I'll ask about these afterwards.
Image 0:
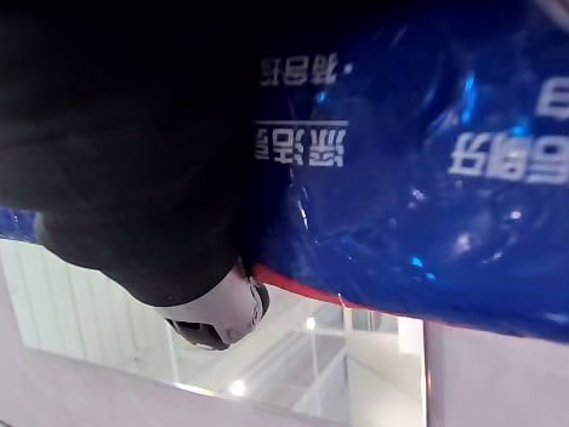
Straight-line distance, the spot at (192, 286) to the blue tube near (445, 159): five centimetres.
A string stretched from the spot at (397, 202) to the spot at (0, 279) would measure sixty-six centimetres.
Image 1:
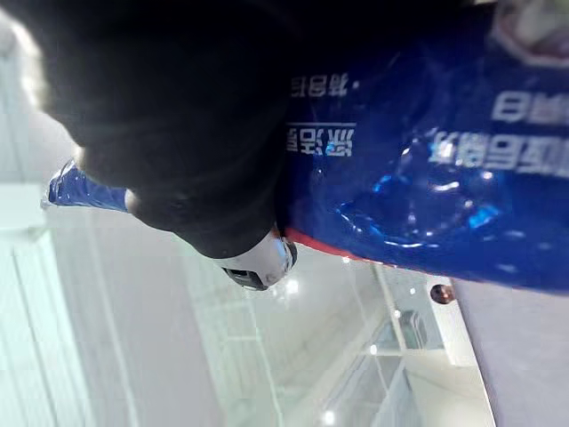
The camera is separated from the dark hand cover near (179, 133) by five centimetres.
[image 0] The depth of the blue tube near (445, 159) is six centimetres.
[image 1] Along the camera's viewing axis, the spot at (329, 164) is seven centimetres out.
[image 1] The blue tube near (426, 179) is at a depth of six centimetres.
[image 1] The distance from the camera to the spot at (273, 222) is eight centimetres.
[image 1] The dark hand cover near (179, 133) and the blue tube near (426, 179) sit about five centimetres from each other.
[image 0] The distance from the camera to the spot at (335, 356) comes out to twenty-nine centimetres.
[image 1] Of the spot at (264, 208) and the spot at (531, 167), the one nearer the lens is the spot at (531, 167).
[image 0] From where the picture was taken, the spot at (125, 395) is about forty-three centimetres away.
